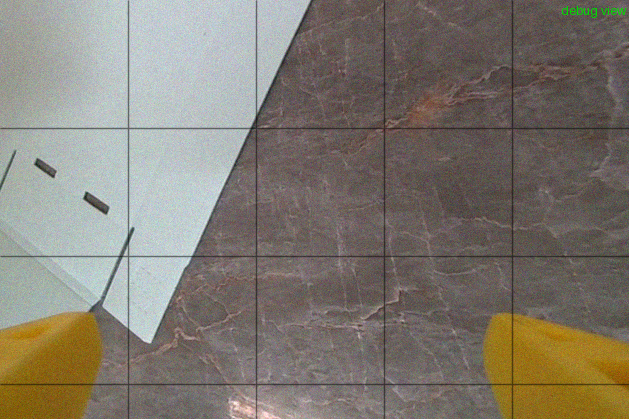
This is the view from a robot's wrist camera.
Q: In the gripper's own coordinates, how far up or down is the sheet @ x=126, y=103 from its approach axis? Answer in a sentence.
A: In the eye-in-hand camera, the up/down gap between the gripper's aim and the sheet @ x=126, y=103 is 0.8 centimetres up.
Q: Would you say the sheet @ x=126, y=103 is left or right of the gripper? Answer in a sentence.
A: The side of the gripper that the sheet @ x=126, y=103 is on is the left.
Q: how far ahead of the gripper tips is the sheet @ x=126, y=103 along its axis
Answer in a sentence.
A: The fingertips would draw level with the sheet @ x=126, y=103 after a forward move of 15.0 centimetres.
